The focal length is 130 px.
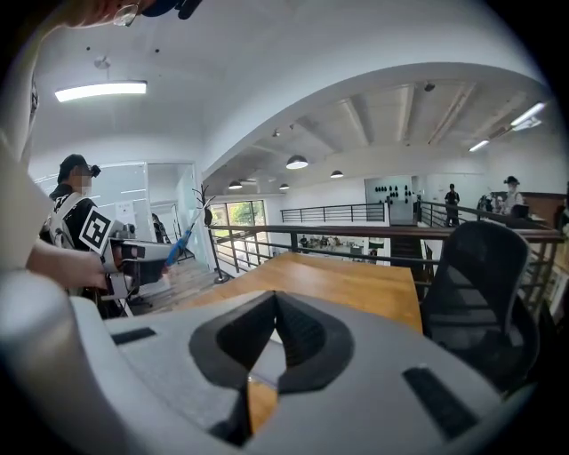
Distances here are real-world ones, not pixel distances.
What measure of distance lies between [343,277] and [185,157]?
3.160 meters

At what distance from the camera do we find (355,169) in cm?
520.0

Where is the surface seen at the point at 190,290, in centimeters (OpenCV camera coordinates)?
(-157.4, 114.0, 203.2)

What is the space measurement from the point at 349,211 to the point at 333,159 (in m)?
2.570

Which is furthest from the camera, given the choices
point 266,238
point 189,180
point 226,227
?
point 266,238

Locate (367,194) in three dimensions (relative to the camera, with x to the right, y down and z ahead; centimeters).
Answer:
(424.9, -155.5, 564.6)

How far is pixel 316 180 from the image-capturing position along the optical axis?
6362 millimetres

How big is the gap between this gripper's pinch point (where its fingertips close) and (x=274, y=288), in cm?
68.8

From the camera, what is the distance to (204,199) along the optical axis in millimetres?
2113

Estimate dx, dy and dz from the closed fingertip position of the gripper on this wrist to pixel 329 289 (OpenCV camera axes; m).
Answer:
(0.273, 0.275, 0.535)

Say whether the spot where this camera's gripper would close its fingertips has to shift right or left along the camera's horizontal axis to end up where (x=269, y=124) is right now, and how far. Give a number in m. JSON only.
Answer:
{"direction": "left", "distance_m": 0.093}

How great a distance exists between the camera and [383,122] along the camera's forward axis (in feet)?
9.641

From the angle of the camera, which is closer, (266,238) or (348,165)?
(348,165)

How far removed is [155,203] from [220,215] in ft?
10.102

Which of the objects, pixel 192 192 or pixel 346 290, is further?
pixel 192 192

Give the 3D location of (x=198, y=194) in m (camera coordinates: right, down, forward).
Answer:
(-1.606, -0.656, 2.441)

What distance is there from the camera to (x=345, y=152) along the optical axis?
5213 mm

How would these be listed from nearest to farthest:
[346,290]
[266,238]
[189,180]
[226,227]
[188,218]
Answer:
[346,290] < [226,227] < [189,180] < [188,218] < [266,238]

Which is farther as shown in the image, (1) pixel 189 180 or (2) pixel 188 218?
(2) pixel 188 218

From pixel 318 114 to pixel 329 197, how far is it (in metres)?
4.015

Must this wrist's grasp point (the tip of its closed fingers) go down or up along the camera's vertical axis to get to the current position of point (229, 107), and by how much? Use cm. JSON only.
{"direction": "up", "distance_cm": 193.7}

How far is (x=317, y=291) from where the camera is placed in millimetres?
641

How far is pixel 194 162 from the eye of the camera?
233.5cm

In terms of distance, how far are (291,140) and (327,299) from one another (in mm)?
4915

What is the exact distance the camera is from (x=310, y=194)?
6903mm

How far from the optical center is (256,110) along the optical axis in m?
1.313

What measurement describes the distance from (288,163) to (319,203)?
13.934 feet
